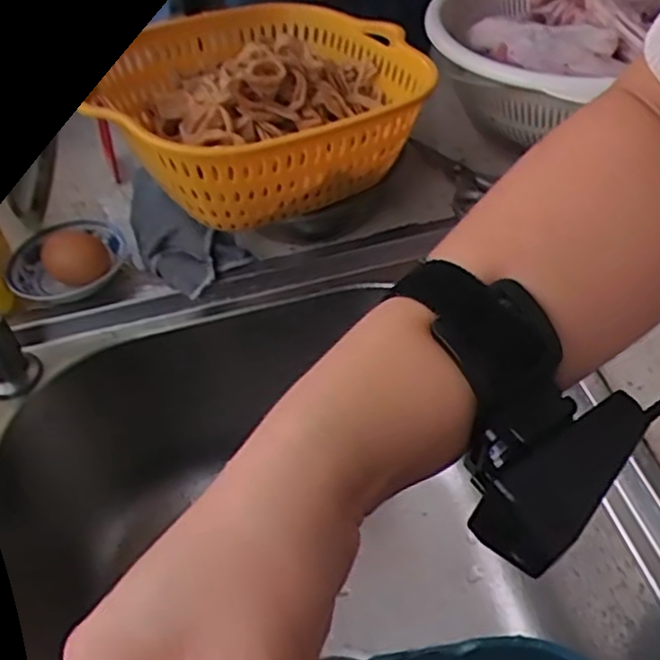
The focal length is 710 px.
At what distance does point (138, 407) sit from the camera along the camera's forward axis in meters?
0.60

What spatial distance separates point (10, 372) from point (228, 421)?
20.2cm

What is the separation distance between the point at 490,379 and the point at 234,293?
359 mm

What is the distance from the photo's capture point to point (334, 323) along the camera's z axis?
589 millimetres

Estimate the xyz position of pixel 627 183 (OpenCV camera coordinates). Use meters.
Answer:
(0.103, -0.051, 0.245)

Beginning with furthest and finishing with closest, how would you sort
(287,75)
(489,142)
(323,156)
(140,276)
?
(489,142) > (140,276) > (287,75) > (323,156)

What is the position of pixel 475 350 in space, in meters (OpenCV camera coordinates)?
(0.047, 0.006, 0.226)

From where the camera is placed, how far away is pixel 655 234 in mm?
248

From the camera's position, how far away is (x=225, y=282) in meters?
0.56

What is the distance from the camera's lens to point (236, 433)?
0.66 m

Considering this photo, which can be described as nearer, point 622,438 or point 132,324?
point 622,438

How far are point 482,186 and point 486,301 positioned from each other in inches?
16.07

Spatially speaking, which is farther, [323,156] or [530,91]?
[530,91]

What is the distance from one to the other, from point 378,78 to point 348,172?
11.4cm

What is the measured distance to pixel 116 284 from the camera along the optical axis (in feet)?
1.85

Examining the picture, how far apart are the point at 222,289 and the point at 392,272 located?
13.6cm

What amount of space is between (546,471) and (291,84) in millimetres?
378

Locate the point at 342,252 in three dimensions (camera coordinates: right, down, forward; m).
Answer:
(0.010, -0.063, 0.571)

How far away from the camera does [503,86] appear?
1.754ft

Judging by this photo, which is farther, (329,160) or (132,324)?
(132,324)

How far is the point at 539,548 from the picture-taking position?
0.22 metres

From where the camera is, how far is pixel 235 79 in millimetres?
495

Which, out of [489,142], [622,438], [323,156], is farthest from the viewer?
[489,142]
